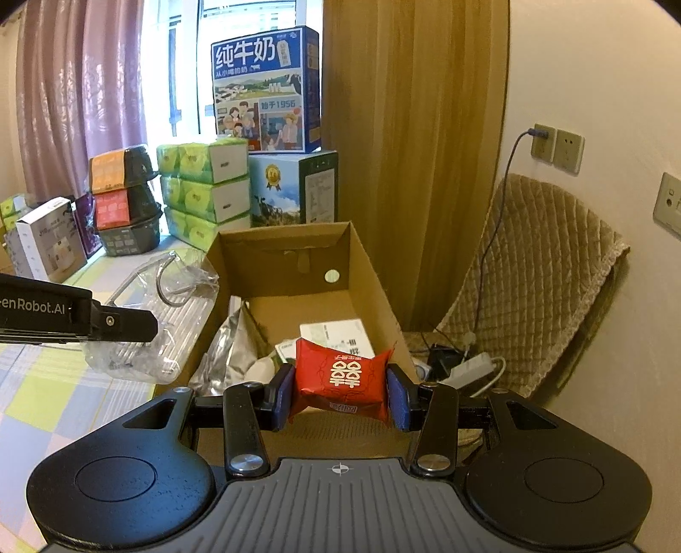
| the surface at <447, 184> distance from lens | 81.0 cm |
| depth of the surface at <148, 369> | 16.2 cm |
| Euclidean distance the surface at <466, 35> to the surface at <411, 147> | 36.6 cm |
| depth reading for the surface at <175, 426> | 6.5 cm |
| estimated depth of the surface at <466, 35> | 56.5 cm |
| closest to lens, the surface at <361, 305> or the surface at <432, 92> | the surface at <361, 305> |
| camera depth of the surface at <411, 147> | 73.9 cm |
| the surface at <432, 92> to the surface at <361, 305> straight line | 59.4 cm |
